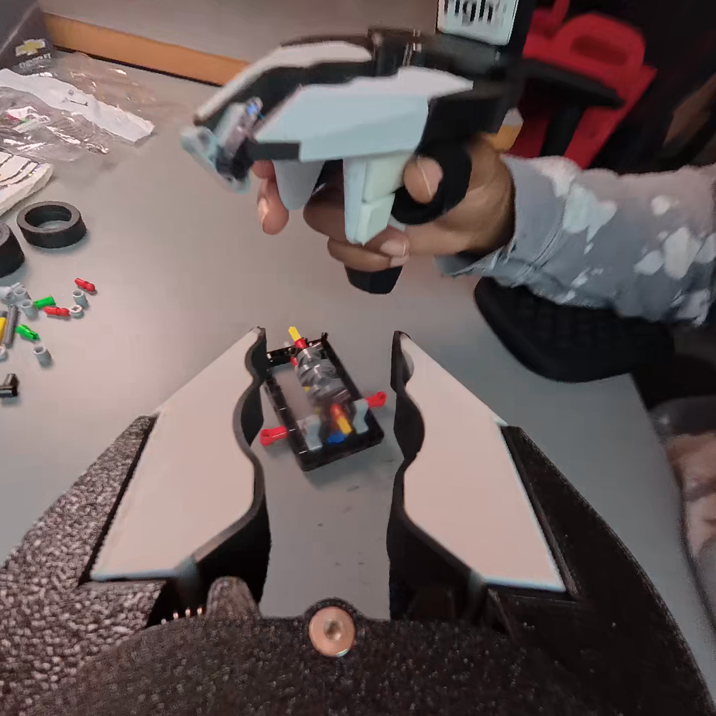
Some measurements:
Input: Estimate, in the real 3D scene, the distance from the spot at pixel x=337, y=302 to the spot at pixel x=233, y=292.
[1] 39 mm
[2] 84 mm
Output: [2]
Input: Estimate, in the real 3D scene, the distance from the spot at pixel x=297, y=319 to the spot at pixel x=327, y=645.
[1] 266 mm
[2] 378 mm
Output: [1]
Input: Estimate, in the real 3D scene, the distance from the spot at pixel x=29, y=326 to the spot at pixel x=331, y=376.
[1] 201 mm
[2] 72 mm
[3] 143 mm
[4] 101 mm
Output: [1]
